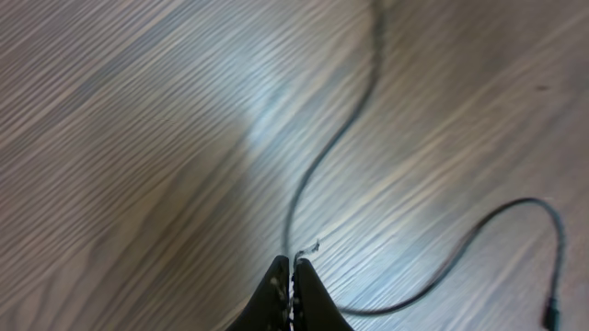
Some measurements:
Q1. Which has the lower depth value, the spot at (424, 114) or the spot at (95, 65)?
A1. spot at (95, 65)

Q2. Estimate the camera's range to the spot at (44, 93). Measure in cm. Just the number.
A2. 22

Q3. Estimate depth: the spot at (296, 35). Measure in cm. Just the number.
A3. 24

